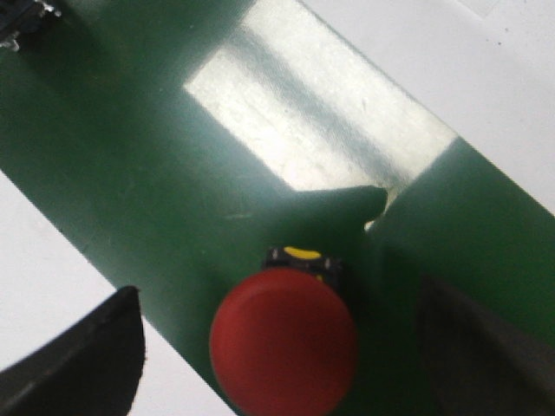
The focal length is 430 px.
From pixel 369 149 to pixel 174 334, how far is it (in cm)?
11.6

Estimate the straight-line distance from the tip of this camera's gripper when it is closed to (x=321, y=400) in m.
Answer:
0.025

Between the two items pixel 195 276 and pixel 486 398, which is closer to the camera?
pixel 486 398

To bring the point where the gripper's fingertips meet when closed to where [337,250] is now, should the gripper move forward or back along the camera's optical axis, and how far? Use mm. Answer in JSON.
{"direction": "forward", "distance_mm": 64}

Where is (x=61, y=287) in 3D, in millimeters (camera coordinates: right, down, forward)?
(-135, 56, 272)

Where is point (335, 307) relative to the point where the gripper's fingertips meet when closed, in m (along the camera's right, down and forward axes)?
(0.015, 0.000, 0.009)

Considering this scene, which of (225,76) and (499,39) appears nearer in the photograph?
(225,76)

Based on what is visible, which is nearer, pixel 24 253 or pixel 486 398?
pixel 486 398

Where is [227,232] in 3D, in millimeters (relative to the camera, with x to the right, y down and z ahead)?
(-21, 15, 187)

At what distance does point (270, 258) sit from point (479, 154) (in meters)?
0.095

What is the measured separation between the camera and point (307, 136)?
0.603 feet

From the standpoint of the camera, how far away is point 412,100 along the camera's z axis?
179mm

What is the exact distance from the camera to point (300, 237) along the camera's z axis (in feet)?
0.599

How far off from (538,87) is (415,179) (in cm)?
11.9

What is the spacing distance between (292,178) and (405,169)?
0.047m

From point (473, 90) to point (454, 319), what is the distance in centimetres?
18.7

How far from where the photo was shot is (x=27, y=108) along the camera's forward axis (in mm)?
200

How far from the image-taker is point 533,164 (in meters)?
0.237

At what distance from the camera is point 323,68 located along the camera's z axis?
0.602 feet

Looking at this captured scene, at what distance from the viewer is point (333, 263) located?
174mm

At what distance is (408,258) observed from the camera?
0.177m

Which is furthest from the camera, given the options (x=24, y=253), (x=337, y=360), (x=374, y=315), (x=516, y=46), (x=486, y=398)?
(x=24, y=253)

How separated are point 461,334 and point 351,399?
0.335 feet

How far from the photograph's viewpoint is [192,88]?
7.51 inches

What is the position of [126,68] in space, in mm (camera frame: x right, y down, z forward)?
(-67, -59, 195)

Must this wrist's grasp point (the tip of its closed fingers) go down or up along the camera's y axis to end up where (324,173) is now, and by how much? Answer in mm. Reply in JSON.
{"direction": "up", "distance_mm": 42}

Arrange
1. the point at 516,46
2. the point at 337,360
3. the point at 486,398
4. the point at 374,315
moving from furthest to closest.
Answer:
the point at 516,46, the point at 374,315, the point at 337,360, the point at 486,398
